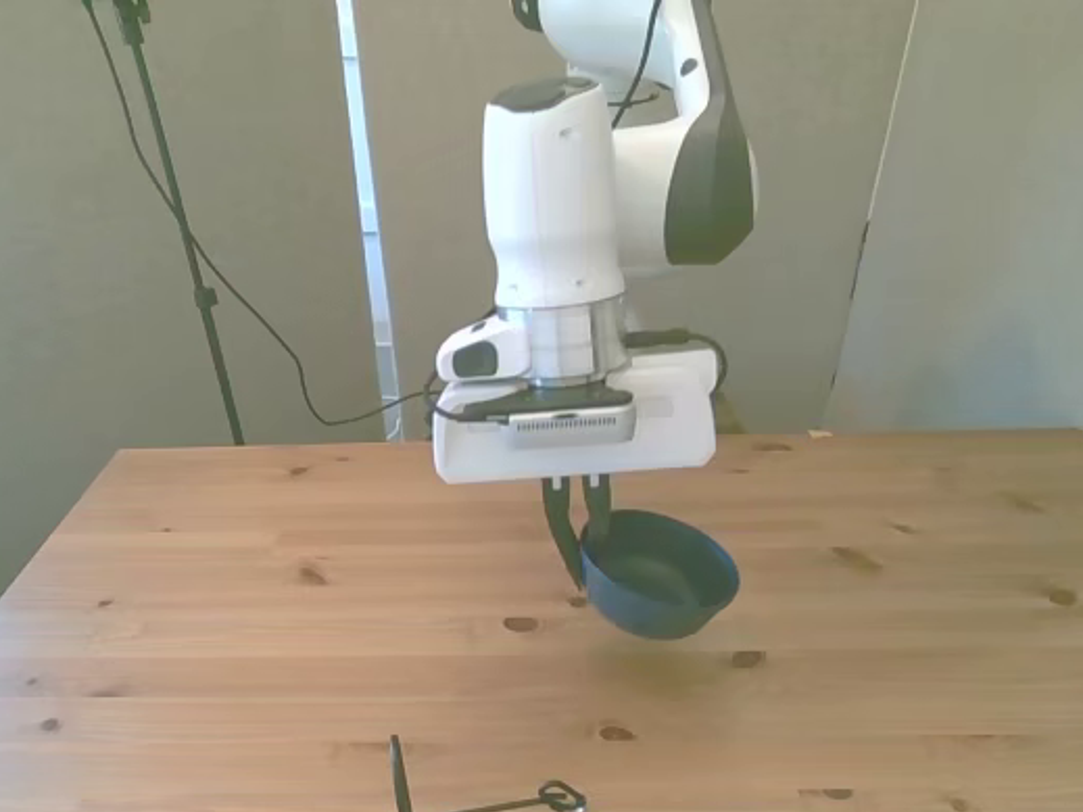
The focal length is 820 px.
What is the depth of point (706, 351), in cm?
55.8
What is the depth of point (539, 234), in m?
0.501
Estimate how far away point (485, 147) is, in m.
0.509
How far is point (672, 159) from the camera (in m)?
0.545
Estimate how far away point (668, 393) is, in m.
0.557
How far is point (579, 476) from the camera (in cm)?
59.6
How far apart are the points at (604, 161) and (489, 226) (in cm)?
8.0
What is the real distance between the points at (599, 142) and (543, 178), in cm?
4.1
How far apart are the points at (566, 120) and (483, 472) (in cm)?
23.7
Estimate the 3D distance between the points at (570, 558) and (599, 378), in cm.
14.2
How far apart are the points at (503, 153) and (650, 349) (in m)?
0.161
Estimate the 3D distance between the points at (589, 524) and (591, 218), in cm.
22.0
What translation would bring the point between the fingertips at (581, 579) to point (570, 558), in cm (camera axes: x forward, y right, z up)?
-1.9, -1.0, 1.8
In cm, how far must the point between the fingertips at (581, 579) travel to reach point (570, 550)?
3.4
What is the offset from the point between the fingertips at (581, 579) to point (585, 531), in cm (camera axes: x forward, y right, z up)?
-2.9, 0.0, 3.9
